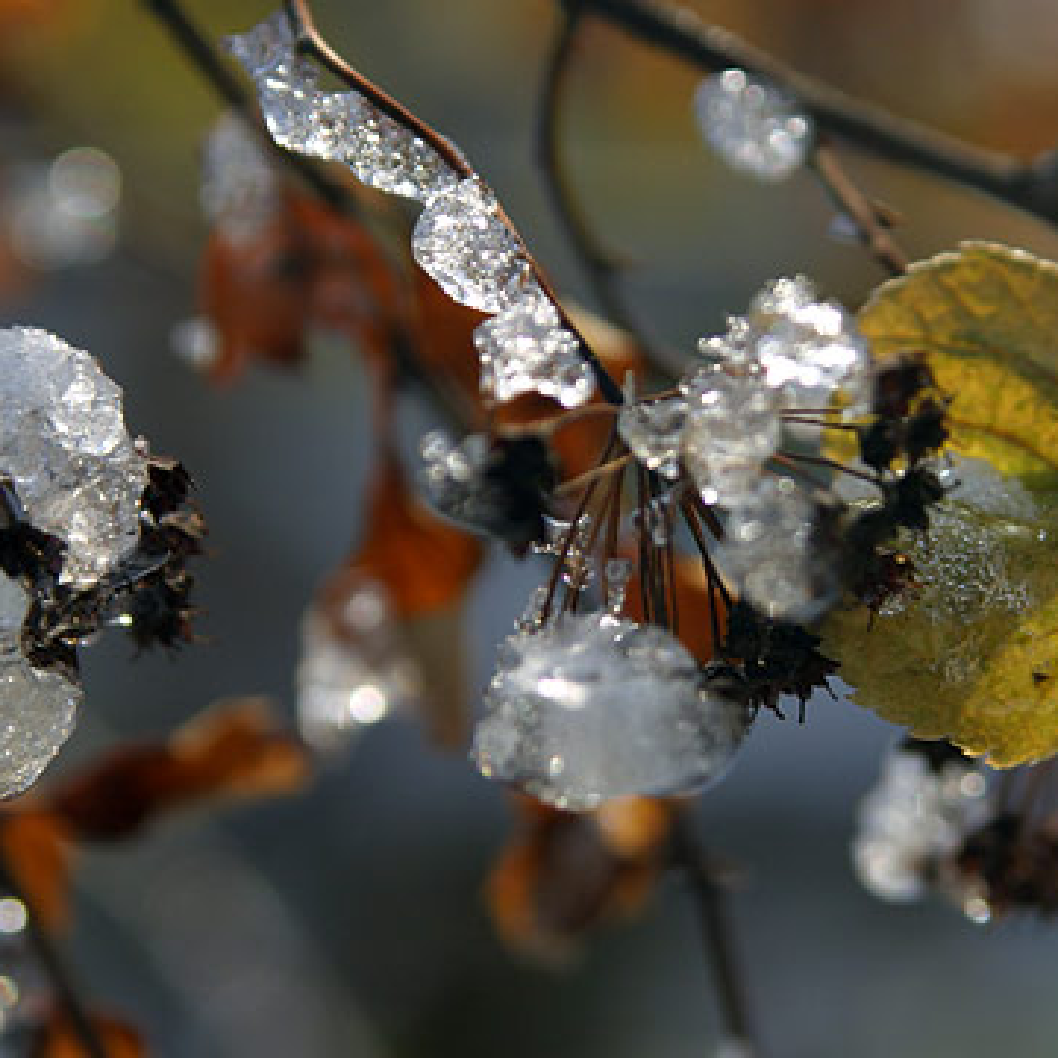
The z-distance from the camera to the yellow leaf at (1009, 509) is 18 cm.
